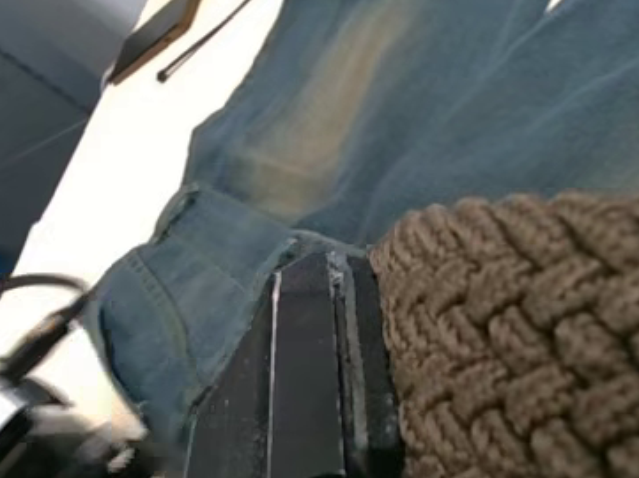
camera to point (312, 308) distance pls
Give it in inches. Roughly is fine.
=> 3 inches
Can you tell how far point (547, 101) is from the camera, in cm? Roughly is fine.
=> 33 centimetres
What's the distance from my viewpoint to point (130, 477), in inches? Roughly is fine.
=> 11 inches
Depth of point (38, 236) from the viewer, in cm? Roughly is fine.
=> 82 centimetres
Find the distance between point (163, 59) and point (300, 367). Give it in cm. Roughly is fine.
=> 77 centimetres
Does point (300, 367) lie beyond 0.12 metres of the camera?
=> No
